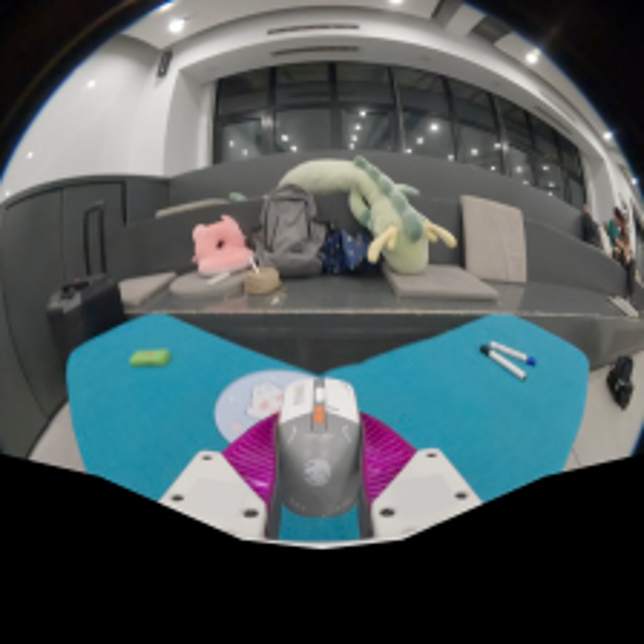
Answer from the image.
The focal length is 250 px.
- the turquoise mat at (432,389) distance to camera (inches): 16.0
- viewer distance to the point at (145,472) (inches): 9.0
- the green stuffed toy at (389,208) range from camera (inches): 37.2
- extra camera distance the point at (472,168) compared to the point at (378,208) (inches): 17.4
- the point at (375,142) z distance from camera (inches): 86.6
- the point at (389,363) vs the point at (254,142) farther: point at (254,142)
- estimated depth of the point at (142,168) (inches): 57.4
